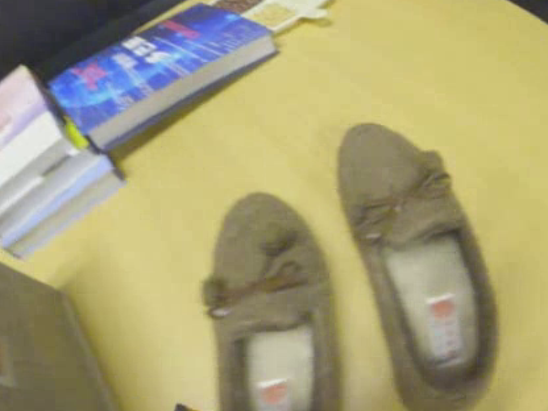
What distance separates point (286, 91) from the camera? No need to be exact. Roughly 0.47 metres.
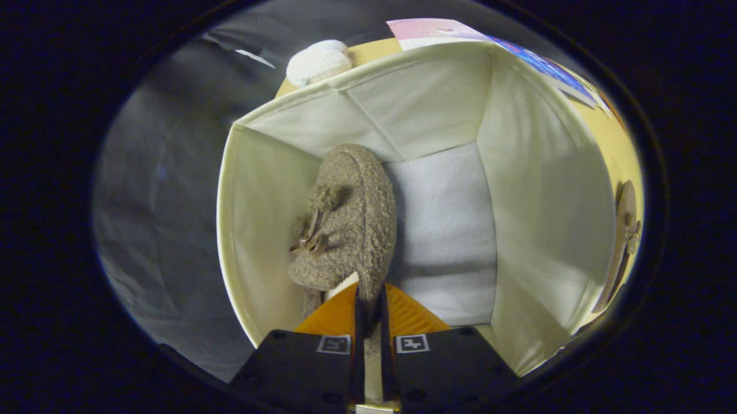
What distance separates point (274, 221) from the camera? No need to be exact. Roughly 0.15 metres.
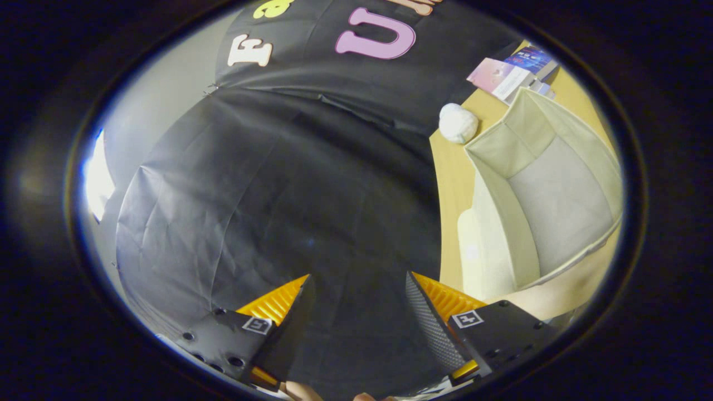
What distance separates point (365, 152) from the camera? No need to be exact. Roughly 0.69 metres.
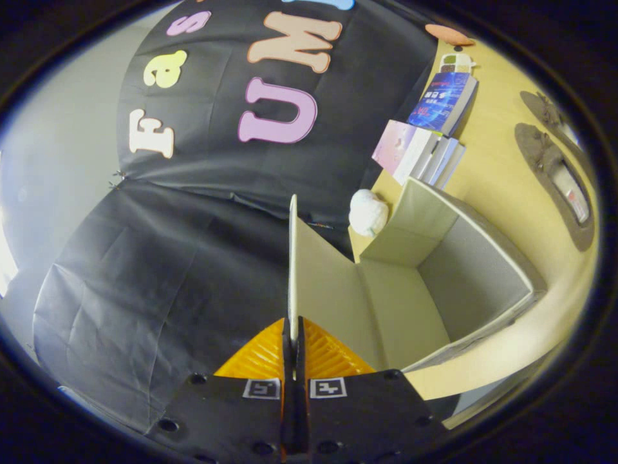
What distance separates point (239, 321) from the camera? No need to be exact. Roughly 0.56 metres.
